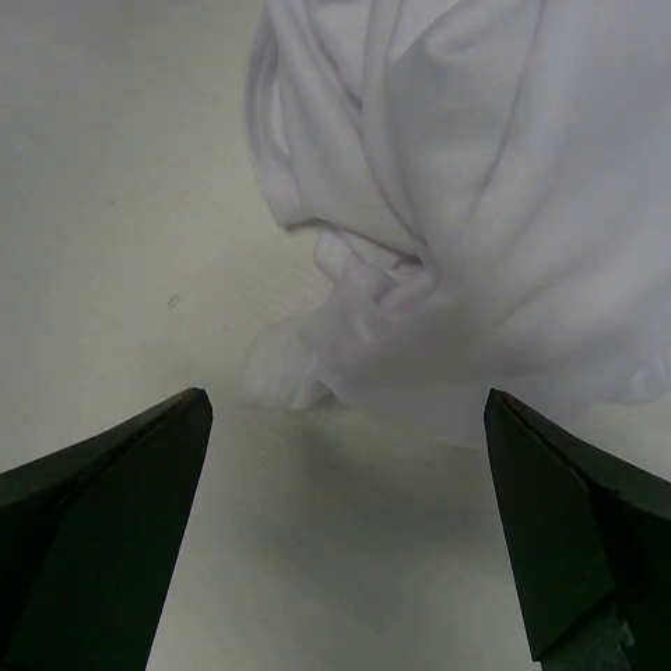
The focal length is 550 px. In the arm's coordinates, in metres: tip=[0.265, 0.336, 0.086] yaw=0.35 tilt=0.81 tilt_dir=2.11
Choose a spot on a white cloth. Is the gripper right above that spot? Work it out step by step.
White cloth: pixel (526, 174)
Going straight down, the gripper lands at: (388, 369)
Error right in the image ≈ 0.044 m
Error up in the image ≈ 0.057 m
Image right, in the arm's axes = (cos(yaw), sin(yaw)) = (cos(0.35), sin(0.35)) = (0.939, 0.343)
Image up, in the arm's axes = (-sin(yaw), cos(yaw)) = (-0.343, 0.939)
Move = error right * image right + error up * image up = 0.044 * (0.939, 0.343) + 0.057 * (-0.343, 0.939) = (0.022, 0.069) m
Goal = tip + move = (0.265, 0.336) + (0.022, 0.069) = (0.287, 0.405) m
Length of the move = sqrt(0.022^2 + 0.069^2) = 0.072 m
Lined up (within 0.02 m)? 0.072 >= 0.02, so no
